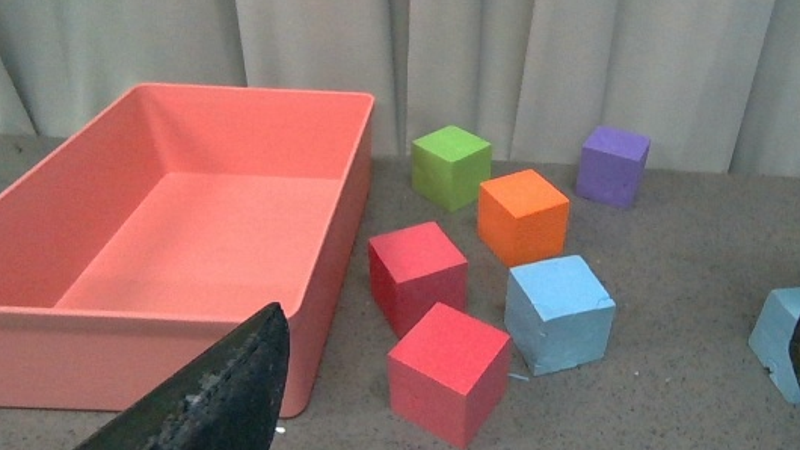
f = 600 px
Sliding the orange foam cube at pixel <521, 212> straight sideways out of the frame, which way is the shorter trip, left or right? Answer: right
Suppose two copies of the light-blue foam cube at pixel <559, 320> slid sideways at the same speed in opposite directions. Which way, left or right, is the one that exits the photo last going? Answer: left
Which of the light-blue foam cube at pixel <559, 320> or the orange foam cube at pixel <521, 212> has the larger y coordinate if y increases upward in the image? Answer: the orange foam cube
